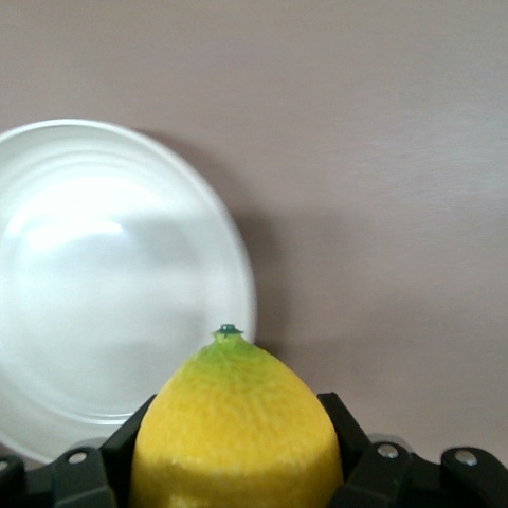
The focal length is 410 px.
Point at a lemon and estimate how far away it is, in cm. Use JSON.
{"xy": [235, 434], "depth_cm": 9.8}
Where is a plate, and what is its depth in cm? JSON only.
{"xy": [90, 261], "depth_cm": 24.0}
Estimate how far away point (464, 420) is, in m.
0.229
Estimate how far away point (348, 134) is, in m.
0.219
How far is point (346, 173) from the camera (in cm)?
22.2
